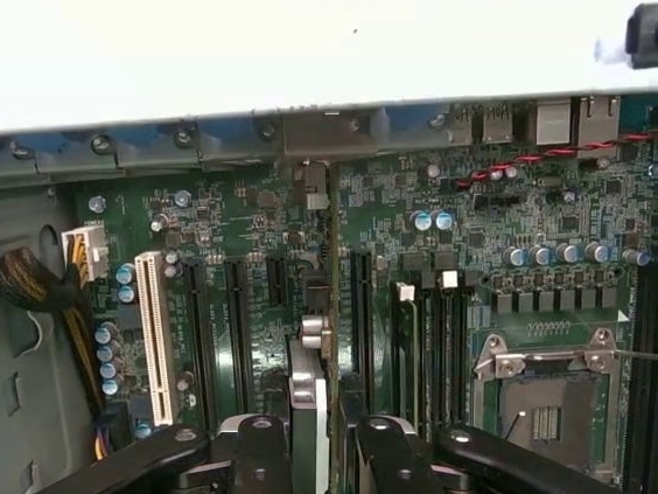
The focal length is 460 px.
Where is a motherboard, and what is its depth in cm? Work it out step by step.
Position in the image: (462, 279)
Edges: (96, 331), (645, 287)
Size in pixels = sqrt((645 - 96)**2 + (331 - 287)**2) = 551 px
Physical size ~ 27.4 cm
Depth = focal length * physical size / size in pixels = 460 * 27.4 / 551 = 22.9 cm
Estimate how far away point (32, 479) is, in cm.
18.4
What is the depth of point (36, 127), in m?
0.071
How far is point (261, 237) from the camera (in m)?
0.224
